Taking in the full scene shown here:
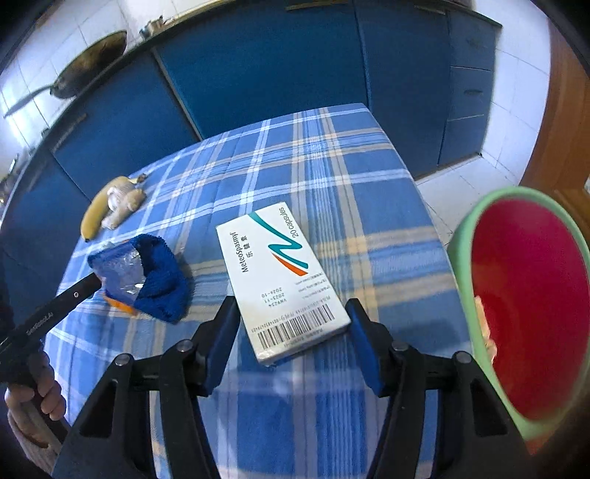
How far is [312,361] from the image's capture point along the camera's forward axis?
11.5 cm

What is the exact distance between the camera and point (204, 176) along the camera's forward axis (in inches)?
10.00

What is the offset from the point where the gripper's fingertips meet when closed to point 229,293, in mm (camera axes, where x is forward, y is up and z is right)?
(24, 1, -47)

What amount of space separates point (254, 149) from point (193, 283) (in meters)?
0.179

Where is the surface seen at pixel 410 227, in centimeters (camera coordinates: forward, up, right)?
(14.6, 1.2, 8.4)

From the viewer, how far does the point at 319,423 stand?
93 mm

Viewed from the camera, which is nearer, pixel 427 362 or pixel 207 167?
pixel 427 362

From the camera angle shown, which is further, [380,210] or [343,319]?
[380,210]

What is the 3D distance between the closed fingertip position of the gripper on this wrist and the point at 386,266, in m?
0.062

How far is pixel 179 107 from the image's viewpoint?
1.307 ft

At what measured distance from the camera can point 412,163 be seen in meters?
0.778

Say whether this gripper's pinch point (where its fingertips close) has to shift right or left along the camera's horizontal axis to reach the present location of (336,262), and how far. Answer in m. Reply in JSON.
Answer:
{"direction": "right", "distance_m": 0.027}

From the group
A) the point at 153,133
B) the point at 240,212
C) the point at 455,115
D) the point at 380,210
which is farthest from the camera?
the point at 455,115

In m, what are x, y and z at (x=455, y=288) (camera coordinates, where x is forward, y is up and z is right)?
(0.114, -0.028, 0.102)

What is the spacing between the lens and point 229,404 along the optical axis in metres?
0.108

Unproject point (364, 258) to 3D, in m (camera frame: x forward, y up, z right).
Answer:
(0.143, -0.010, 0.046)

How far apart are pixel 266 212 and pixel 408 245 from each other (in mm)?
99

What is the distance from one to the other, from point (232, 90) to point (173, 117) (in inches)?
5.93

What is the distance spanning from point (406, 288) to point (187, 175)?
11.13 inches

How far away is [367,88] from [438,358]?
2.171 ft

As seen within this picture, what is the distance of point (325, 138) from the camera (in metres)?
0.237

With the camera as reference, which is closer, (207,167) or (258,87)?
(207,167)

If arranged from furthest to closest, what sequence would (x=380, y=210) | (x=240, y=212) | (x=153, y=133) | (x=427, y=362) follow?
(x=153, y=133) > (x=240, y=212) > (x=380, y=210) > (x=427, y=362)

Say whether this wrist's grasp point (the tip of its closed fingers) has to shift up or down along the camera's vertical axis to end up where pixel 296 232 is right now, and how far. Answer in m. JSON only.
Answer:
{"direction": "up", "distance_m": 0.043}

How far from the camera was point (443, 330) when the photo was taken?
103 millimetres

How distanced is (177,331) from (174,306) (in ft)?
0.066

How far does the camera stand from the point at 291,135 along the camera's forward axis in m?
0.260
